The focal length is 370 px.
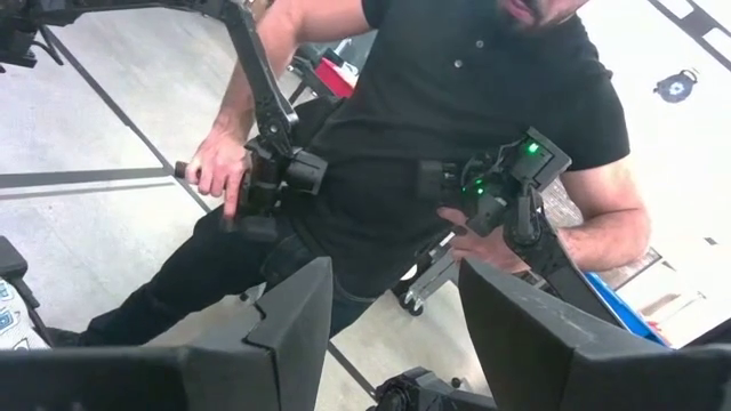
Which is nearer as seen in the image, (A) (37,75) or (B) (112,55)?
(A) (37,75)

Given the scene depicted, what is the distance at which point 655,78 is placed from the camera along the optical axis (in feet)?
8.297

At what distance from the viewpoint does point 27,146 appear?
1.716m

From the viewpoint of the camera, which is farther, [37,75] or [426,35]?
[37,75]

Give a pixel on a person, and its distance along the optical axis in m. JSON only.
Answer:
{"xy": [457, 103], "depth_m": 0.575}

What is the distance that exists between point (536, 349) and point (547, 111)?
571 mm

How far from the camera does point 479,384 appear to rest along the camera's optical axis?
2944mm

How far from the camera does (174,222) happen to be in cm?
201.0

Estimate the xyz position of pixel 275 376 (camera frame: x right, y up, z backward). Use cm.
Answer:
(-1.5, -2.6, -5.8)

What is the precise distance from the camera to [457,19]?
0.558 meters

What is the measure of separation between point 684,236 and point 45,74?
14.165 ft

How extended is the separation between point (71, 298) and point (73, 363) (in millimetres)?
1767

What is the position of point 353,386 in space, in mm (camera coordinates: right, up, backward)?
(-82, -984, -2044)

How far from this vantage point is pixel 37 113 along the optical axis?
6.188 ft

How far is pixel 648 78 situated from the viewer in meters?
2.542

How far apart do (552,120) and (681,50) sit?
2748 mm

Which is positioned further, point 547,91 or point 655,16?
point 655,16

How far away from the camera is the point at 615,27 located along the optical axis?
8.223 feet
